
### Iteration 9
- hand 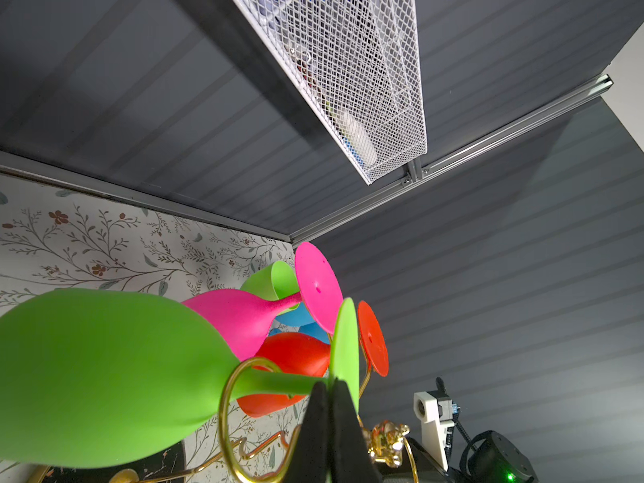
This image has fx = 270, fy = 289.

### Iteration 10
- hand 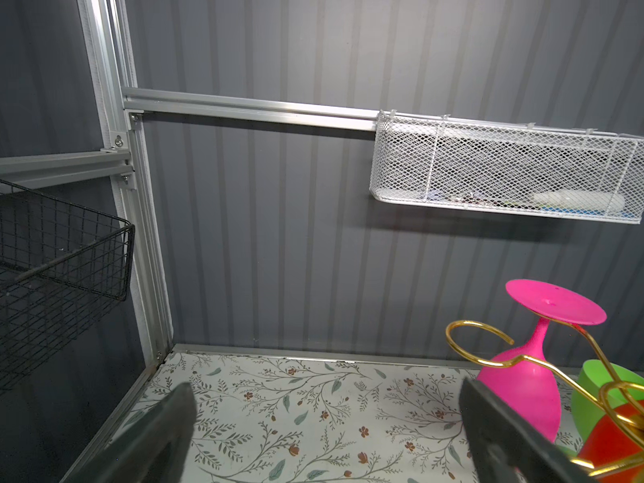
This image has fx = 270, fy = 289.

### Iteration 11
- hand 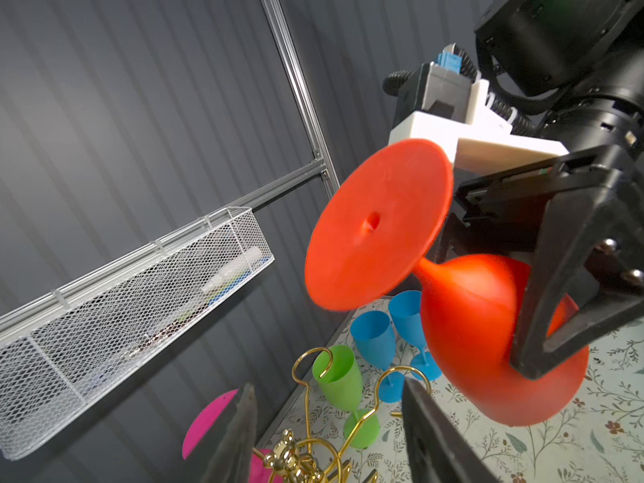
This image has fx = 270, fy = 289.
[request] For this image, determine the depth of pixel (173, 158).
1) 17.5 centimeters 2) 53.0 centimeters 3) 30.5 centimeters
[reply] 2)
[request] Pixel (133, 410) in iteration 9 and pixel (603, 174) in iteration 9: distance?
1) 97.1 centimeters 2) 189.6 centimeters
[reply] 1)
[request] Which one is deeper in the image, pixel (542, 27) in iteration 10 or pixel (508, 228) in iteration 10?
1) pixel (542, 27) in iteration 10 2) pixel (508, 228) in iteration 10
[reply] 2)
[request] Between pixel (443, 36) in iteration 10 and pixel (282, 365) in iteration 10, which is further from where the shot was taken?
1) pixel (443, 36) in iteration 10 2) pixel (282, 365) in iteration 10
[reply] 2)
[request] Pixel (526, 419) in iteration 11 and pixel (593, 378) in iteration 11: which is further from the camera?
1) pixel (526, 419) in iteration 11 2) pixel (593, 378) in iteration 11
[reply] 2)
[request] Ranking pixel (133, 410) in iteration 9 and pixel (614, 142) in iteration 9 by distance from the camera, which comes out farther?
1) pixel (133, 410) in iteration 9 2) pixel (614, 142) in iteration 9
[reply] 2)
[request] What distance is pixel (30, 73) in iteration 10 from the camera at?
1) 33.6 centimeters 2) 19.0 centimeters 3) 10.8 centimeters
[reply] 1)
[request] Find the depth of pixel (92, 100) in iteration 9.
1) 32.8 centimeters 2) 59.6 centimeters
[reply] 1)
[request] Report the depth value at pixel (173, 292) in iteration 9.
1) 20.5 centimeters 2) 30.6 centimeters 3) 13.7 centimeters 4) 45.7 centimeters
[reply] 4)
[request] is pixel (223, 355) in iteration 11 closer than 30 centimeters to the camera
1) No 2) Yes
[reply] 1)
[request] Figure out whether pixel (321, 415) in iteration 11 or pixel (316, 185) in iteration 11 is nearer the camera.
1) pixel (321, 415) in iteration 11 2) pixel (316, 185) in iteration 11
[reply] 1)
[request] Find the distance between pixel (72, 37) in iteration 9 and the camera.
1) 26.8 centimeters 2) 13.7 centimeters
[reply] 1)
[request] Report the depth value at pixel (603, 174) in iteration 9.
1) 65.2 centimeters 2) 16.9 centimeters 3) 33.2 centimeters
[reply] 1)
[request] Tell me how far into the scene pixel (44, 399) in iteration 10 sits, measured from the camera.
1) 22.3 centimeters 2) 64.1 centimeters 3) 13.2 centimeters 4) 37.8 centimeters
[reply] 4)
